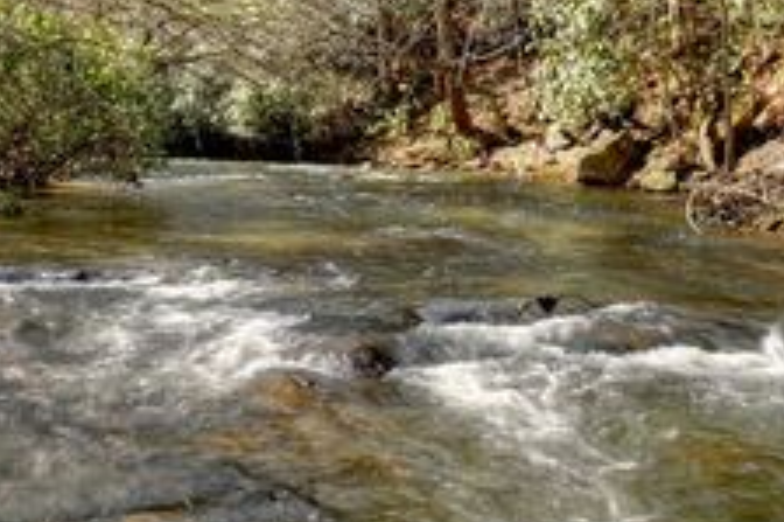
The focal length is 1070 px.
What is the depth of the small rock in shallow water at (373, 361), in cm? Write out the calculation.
Edges: (347, 359), (399, 359)
Physical span ≈ 25.6 cm
Span in the image = 399 − 347 = 52 px
Depth = focal length × physical span / span in the image = 1070 × 25.6 / 52 = 526.8 cm
